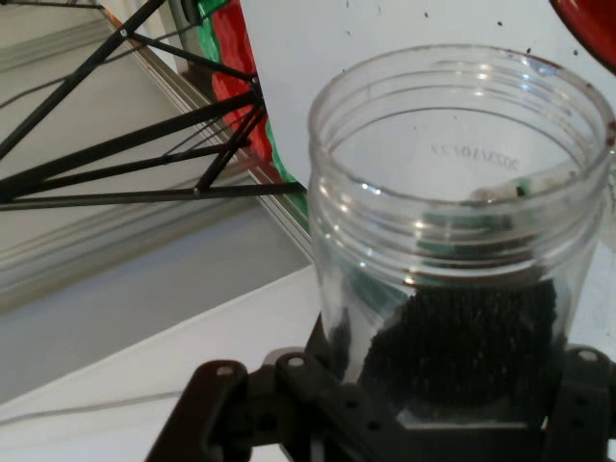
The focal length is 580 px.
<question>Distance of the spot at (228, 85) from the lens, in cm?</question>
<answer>111.4 cm.</answer>
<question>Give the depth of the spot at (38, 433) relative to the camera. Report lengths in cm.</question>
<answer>76.7 cm.</answer>
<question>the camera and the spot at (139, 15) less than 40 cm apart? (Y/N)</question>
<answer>N.</answer>
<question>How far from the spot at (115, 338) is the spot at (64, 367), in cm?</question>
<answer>8.0 cm.</answer>
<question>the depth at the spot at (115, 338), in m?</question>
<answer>0.888 m.</answer>
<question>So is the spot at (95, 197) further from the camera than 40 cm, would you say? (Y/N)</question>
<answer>Y.</answer>
